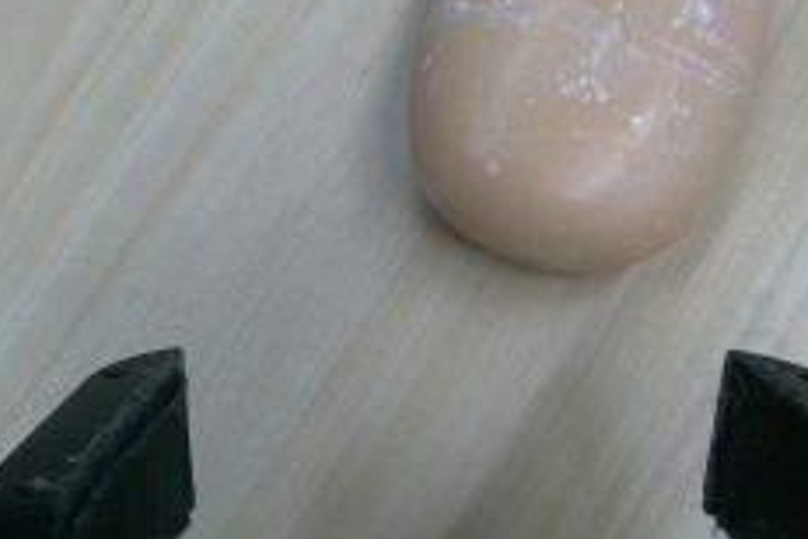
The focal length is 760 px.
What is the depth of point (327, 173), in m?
0.15
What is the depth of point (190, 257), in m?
0.15
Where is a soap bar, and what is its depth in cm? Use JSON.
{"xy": [589, 78], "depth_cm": 12.0}
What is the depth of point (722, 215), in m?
0.14
